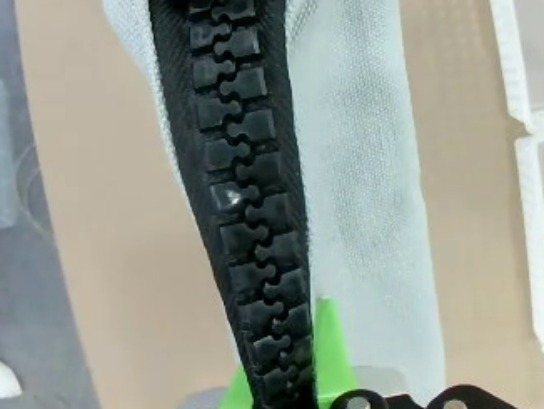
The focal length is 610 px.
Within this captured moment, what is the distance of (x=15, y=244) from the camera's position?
148.9 centimetres

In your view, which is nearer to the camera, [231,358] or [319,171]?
[319,171]

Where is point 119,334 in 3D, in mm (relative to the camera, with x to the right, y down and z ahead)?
(-150, 129, 578)

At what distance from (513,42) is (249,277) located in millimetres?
404

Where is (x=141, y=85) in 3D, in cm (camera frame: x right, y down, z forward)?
(-11.8, -10.5, 52.8)

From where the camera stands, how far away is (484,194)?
0.530m

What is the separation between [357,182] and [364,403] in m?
0.072

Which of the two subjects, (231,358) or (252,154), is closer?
(252,154)

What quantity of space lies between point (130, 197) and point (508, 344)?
15.35 inches

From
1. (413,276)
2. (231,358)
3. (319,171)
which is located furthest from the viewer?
(231,358)

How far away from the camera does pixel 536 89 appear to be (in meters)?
0.505

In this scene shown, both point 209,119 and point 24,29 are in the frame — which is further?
point 24,29

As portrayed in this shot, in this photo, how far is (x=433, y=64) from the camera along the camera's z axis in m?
0.510

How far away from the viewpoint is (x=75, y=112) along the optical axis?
1.762 feet

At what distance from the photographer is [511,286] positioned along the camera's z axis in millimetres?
546

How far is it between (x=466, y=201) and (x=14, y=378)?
4.761ft

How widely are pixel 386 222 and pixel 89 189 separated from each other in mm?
429

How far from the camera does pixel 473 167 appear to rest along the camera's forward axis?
1.725ft

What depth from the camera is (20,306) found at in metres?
1.523

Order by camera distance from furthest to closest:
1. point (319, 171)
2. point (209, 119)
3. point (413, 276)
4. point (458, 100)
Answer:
point (458, 100) → point (413, 276) → point (319, 171) → point (209, 119)

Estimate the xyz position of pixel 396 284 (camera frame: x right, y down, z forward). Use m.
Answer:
(0.038, 0.025, 0.181)

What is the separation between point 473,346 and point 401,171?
447 mm

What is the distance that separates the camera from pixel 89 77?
0.530 m
